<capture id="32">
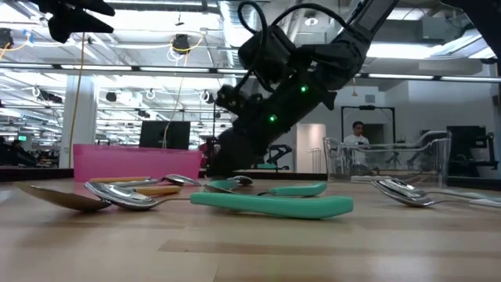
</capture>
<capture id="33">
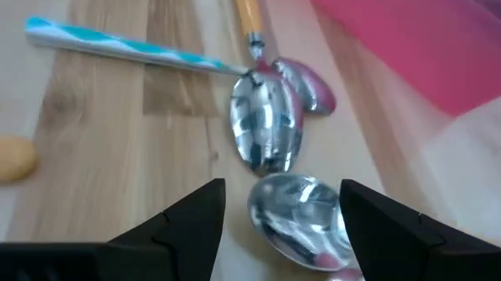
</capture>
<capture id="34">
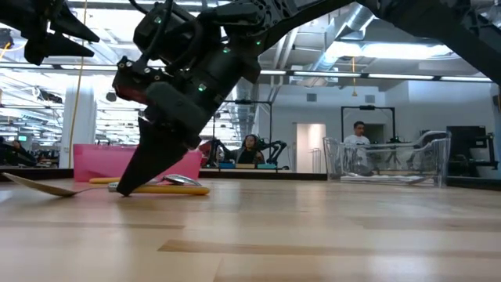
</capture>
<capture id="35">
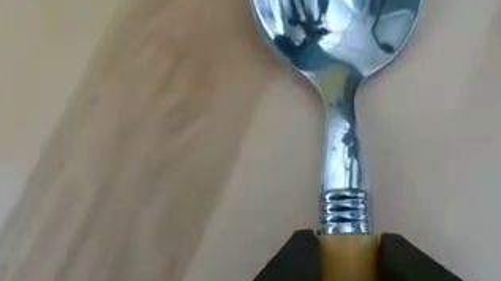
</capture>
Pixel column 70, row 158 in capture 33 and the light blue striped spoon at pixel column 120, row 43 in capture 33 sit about 6.7 centimetres from each other.
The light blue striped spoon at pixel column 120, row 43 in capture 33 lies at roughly 14.8 centimetres from the camera.
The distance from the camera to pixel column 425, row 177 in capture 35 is 9.7 centimetres.
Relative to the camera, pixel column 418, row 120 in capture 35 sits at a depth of 10.0 centimetres.
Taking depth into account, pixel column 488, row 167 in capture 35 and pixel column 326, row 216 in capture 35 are 3.4 centimetres apart.
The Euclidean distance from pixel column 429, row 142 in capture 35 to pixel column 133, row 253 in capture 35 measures 6.3 centimetres.
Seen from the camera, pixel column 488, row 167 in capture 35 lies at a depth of 9.6 centimetres.
